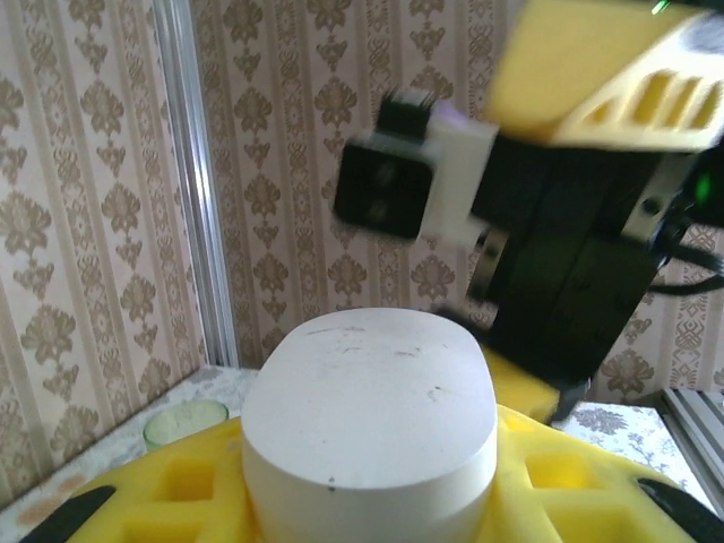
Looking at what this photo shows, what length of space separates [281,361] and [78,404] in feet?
2.068

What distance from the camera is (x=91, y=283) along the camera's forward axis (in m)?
0.584

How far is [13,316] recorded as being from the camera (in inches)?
19.34

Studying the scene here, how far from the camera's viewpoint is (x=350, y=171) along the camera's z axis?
0.616 ft

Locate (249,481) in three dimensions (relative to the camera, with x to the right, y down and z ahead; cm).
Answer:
(-1.6, 2.9, 6.1)

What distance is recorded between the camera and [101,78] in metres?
0.591

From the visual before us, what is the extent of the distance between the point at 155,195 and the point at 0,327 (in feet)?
0.940

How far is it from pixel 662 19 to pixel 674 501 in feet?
0.261

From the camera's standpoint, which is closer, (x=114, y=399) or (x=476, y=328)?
(x=476, y=328)

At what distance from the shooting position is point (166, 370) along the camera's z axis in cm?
72.1

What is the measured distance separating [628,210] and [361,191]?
0.331 feet

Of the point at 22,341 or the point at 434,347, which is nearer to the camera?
the point at 434,347

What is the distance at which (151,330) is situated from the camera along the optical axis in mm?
688

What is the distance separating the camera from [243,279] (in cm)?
79.3

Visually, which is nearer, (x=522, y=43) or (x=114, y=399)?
(x=522, y=43)

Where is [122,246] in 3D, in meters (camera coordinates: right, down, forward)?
(-0.352, -0.038, 0.633)

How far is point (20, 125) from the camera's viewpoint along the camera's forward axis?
495 millimetres

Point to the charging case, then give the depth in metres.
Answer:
[368, 419], 0.061 metres
